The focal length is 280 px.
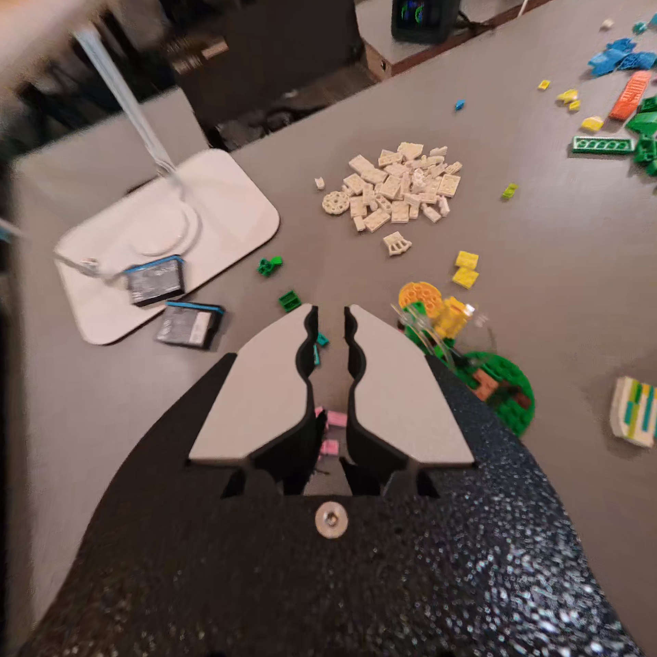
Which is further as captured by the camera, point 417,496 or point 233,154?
point 233,154

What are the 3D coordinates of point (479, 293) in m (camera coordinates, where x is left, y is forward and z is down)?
(-0.129, 0.235, -0.030)

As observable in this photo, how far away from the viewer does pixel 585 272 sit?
0.747ft

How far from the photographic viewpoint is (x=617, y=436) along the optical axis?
187 mm

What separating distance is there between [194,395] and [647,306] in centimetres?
31.6

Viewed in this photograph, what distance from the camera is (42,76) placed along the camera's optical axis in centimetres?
129.9

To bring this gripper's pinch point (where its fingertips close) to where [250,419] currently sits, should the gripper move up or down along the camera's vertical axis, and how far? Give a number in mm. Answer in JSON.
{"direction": "down", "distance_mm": 33}

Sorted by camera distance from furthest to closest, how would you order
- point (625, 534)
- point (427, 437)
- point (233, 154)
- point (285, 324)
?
point (233, 154), point (625, 534), point (285, 324), point (427, 437)

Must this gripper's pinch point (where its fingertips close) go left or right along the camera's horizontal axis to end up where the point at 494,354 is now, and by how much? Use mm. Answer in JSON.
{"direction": "right", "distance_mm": 127}

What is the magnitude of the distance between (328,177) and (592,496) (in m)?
0.35

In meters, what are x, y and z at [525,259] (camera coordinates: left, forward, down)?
(-0.171, 0.239, -0.060)

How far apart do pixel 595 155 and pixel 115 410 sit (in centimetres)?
50.3

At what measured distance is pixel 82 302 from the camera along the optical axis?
11.10 inches

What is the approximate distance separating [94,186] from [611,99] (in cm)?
59.4

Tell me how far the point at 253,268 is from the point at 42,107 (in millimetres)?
2113

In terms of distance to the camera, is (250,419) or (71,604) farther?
(250,419)

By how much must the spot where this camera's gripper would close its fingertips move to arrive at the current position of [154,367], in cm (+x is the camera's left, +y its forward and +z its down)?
(15.8, 10.7, 4.5)

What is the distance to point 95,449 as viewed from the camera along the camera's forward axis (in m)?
0.23

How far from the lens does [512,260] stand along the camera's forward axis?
0.788 feet

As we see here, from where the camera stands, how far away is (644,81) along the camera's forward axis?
27.8cm

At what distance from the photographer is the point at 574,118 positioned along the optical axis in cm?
28.3

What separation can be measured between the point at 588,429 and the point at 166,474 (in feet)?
0.83

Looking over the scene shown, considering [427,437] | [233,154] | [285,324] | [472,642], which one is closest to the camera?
[472,642]

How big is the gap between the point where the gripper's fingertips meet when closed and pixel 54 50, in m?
0.23

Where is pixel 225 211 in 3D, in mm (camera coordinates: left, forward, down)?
(112, 300, -127)

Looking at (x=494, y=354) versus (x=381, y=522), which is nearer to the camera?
(x=381, y=522)

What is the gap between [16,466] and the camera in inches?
9.23
